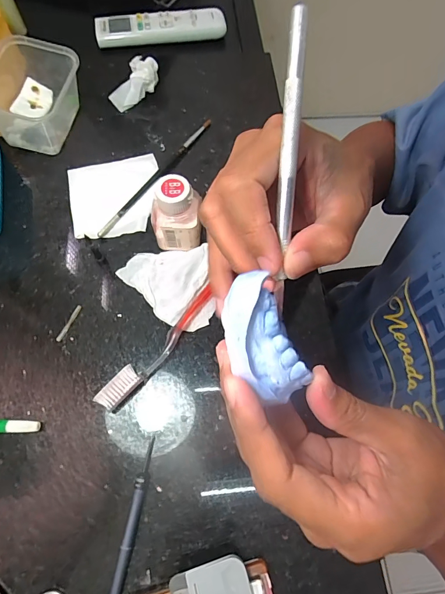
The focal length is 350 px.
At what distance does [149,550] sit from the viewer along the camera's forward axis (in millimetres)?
254

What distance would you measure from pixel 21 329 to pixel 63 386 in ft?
0.22

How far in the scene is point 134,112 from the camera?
415 mm

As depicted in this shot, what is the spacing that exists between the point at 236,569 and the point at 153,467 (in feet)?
0.29

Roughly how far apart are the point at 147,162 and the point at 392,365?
32.2cm

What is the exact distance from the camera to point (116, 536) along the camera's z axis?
25.7cm

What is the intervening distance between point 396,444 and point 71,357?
25.5 cm

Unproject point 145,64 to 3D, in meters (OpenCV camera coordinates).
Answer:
(-0.086, -0.261, 0.393)

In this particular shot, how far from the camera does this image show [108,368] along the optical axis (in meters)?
0.30

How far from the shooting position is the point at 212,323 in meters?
0.32

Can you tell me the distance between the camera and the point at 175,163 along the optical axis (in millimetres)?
387

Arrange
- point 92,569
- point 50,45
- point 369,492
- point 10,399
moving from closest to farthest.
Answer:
point 369,492
point 92,569
point 10,399
point 50,45

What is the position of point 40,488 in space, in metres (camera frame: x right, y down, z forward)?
(-0.136, 0.144, 0.267)

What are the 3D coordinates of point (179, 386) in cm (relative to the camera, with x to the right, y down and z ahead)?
(-3.6, 7.5, 29.7)

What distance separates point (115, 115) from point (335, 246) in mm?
362

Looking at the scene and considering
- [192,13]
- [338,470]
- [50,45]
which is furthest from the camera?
[192,13]

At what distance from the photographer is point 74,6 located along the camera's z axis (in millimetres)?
559

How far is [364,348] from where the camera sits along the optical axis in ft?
1.14

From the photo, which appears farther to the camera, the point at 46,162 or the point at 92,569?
the point at 46,162

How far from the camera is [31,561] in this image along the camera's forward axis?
250mm

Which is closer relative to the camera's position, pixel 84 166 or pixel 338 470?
pixel 338 470

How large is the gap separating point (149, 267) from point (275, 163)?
0.20m
